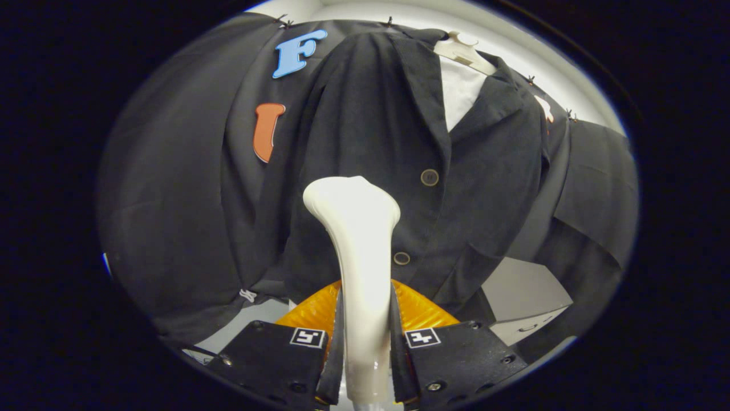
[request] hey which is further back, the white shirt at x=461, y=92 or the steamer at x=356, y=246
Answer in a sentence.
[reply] My answer is the white shirt.
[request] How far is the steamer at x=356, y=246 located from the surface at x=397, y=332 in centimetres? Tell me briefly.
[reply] Roughly 7.2 centimeters.
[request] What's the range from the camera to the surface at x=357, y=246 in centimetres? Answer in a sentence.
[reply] The surface at x=357, y=246 sits about 12.7 centimeters away.
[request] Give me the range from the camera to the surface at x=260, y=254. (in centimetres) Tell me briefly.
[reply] Estimated at 27.6 centimeters.
